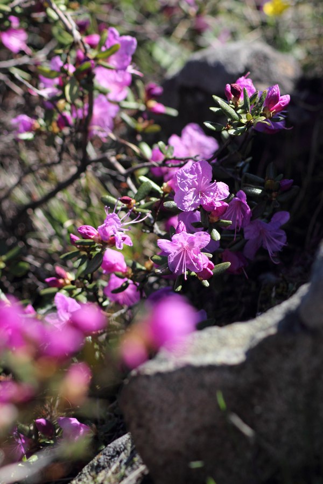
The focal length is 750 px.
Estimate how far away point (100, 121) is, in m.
0.487
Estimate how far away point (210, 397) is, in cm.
32.9
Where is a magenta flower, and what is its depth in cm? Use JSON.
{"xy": [184, 149], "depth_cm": 45.7}
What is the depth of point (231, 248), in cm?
40.7
